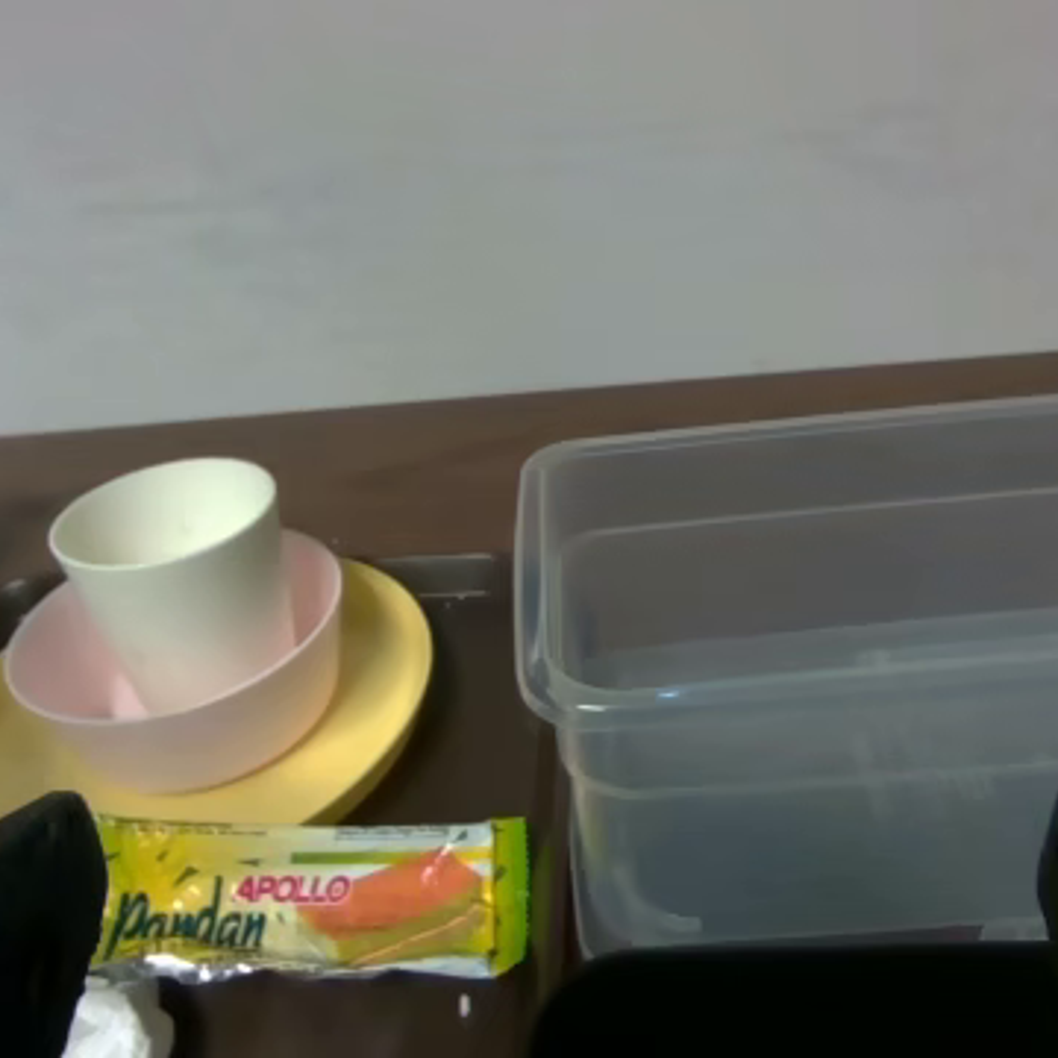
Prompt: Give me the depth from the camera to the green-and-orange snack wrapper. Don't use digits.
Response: twenty-seven centimetres

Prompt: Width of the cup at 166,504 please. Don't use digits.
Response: seven centimetres

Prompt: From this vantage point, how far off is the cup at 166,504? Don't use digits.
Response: thirty-five centimetres

